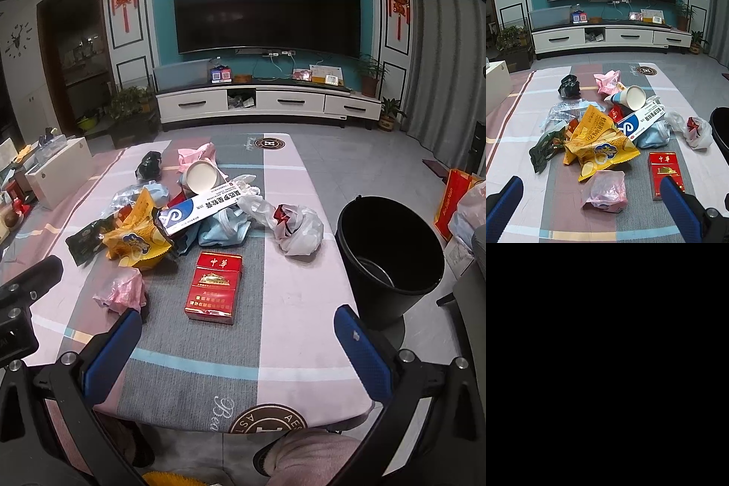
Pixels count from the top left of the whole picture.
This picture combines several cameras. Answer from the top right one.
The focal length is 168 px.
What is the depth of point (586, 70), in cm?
61.3
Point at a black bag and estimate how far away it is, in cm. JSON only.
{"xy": [570, 86], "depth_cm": 44.2}
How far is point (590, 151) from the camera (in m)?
0.284
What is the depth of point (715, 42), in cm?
180.1
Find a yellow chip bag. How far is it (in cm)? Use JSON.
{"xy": [597, 143], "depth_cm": 27.3}
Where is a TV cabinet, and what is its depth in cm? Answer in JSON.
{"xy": [611, 37], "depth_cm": 173.7}
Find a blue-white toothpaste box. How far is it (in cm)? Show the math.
Location: (641, 120)
Endpoints: (635, 111), (649, 127)
Size in the image = sqrt((649 - 635)^2 + (127 - 111)^2) = 21 px
Actual size: about 4.3 cm
Depth = focal length * actual size / size in the image = 168 * 4.3 / 21 = 34.4 cm
